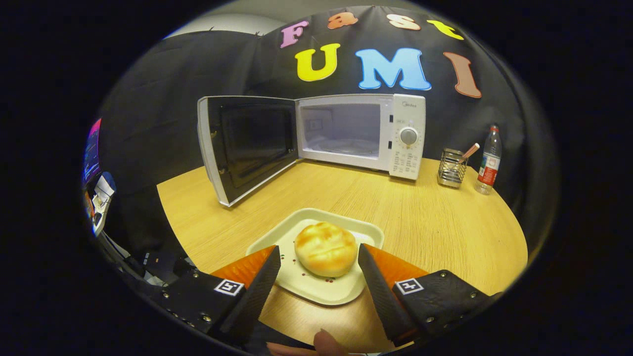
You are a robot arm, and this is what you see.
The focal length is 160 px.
Between the bun at (326, 248) and the table at (425, 217), how far is it?
A: 0.324 metres B: 0.210 metres
B: 0.210 metres

Give the depth of the table at (425, 217) relative to the camera.
A: 0.249 metres B: 0.407 metres
A: 0.249 metres

Let me know how far beyond the bun at (326, 248) the plate at (368, 232) sits along the viewing direction.
A: 0.072 metres B: 0.144 metres C: 0.576 metres D: 0.288 metres
A: 0.072 metres

Which is more close to camera, the surface at (238, 168) or the microwave at (360, 133)?
A: the surface at (238, 168) B: the microwave at (360, 133)
A: the surface at (238, 168)

Estimate the camera's range to the surface at (385, 289).
A: 0.155 metres B: 0.103 metres C: 0.234 metres D: 0.068 metres
D: 0.068 metres

Can you tell how far the surface at (373, 104) is from the camera?
A: 0.080 metres B: 0.343 metres C: 0.166 metres
B: 0.343 metres

Distance from the surface at (206, 213) to the microwave at (360, 133)?
A: 0.312 metres B: 0.179 metres C: 0.546 metres D: 0.102 metres
C: 0.546 metres

